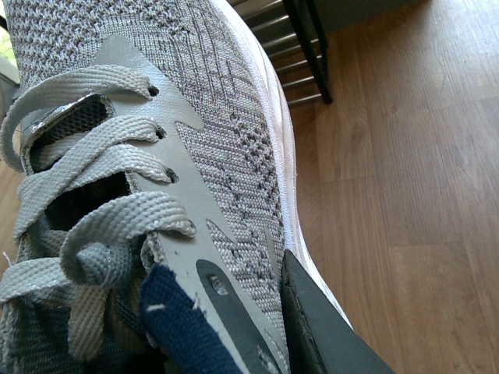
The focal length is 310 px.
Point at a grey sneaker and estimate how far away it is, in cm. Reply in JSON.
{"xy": [148, 233], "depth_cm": 6.1}
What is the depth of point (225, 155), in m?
0.088
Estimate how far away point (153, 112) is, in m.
0.081
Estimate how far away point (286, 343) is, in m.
0.073
